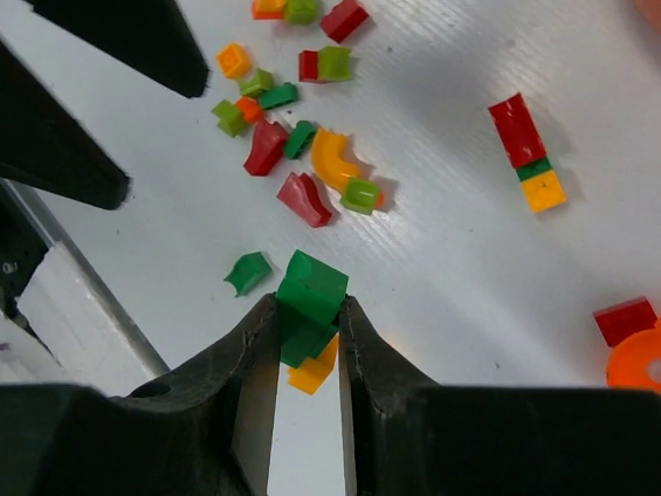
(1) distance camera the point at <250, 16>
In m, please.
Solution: 0.291m
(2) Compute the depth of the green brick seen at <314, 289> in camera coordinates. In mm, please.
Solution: 132mm
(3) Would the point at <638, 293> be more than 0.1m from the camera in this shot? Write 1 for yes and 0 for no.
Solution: 1
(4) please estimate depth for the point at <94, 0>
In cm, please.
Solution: 13.9cm
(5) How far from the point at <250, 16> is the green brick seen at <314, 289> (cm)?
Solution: 23.0cm
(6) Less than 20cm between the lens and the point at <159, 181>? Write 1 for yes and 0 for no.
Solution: 0
